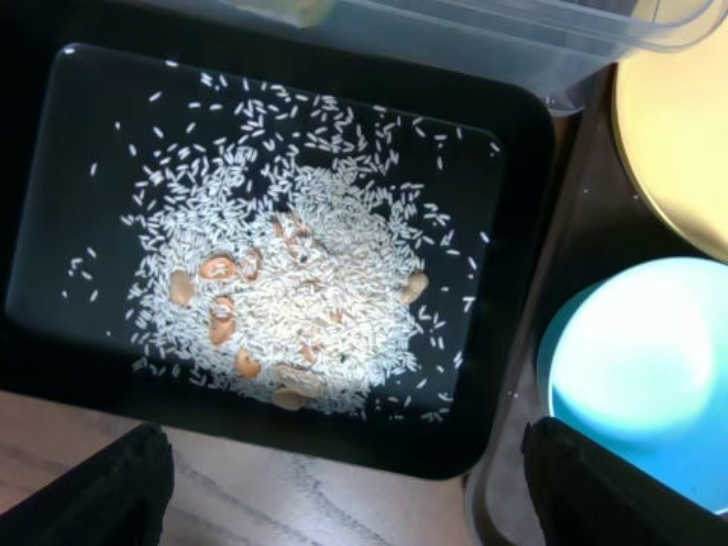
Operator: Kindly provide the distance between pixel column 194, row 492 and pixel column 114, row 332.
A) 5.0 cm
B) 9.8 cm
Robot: B
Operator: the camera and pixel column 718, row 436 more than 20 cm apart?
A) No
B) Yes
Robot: B
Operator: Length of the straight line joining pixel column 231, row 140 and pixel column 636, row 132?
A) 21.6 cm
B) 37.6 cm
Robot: A
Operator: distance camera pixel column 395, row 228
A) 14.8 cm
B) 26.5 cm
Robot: B
